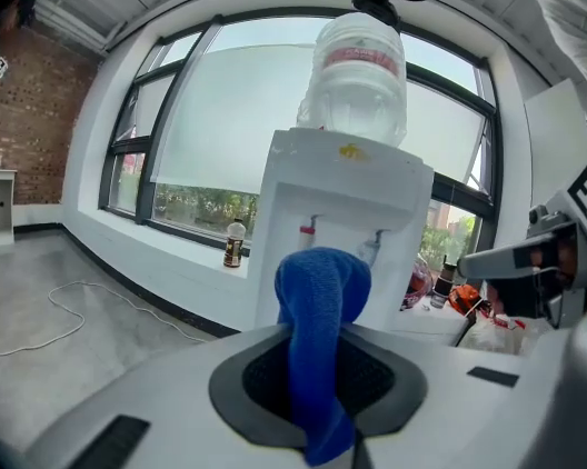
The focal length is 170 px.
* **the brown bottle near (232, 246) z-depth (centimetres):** 74.2
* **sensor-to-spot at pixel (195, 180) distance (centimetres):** 109.6
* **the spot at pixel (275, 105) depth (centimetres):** 94.1
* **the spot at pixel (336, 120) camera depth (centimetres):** 30.8
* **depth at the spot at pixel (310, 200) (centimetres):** 26.9
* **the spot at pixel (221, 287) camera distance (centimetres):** 71.9
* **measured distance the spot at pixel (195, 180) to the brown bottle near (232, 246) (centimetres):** 69.5
